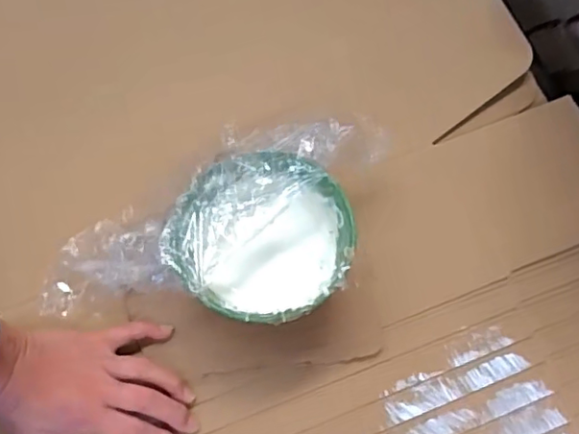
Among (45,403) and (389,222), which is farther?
(389,222)

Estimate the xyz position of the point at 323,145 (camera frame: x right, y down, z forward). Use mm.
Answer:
(24, -51, 453)

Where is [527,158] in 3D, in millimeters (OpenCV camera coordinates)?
(214, -50, 555)

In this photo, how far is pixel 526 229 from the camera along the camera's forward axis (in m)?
0.53

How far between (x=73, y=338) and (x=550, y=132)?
0.46 m

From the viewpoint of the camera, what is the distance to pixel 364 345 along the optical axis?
1.562 ft

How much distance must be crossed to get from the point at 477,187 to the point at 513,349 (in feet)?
0.48

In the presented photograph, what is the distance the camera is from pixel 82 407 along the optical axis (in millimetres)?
424

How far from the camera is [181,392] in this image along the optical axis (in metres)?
0.45

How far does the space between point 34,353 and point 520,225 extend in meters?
0.42

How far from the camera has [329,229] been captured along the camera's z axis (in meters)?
0.47

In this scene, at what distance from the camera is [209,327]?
1.562 ft

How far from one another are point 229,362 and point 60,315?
0.15m

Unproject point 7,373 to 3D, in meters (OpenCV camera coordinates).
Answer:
(-0.209, 0.116, 0.422)

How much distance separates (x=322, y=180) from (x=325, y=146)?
0.082 ft

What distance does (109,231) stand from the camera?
0.49 meters

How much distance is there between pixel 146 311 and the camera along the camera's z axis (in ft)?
1.58

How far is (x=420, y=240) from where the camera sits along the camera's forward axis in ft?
1.70

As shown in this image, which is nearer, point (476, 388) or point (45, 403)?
point (45, 403)

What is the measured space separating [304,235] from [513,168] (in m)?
0.21
